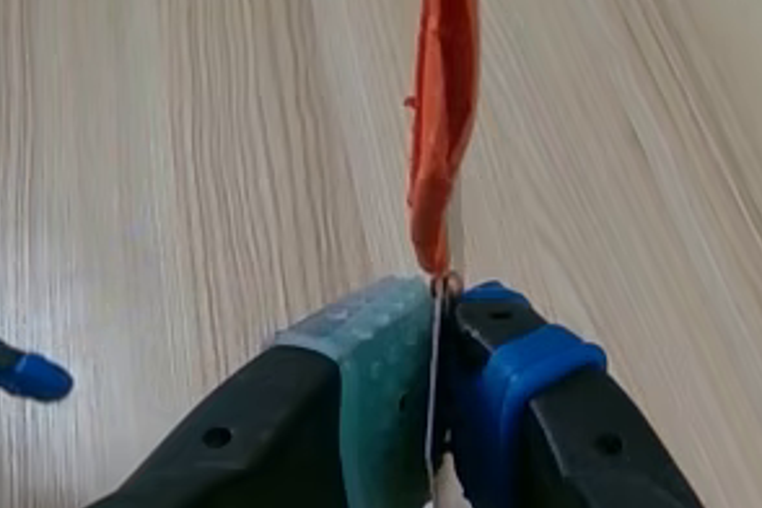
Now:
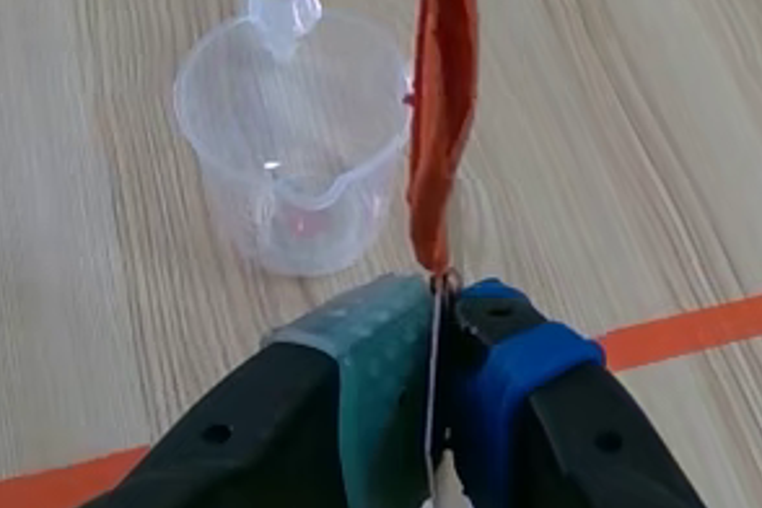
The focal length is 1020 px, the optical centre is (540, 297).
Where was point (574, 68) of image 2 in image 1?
out of view
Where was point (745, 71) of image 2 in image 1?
out of view
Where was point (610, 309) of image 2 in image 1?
out of view
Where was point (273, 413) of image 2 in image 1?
on the gripper
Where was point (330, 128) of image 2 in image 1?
out of view
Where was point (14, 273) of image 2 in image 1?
out of view
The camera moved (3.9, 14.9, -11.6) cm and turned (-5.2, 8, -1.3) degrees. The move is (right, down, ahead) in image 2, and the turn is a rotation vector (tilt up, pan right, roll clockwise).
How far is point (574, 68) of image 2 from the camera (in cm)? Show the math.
Match in image 1: out of view, so can't triangulate
Estimated depth ≈ 54.0 cm
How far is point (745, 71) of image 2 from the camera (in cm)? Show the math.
Match in image 1: out of view, so can't triangulate
Estimated depth ≈ 55.5 cm
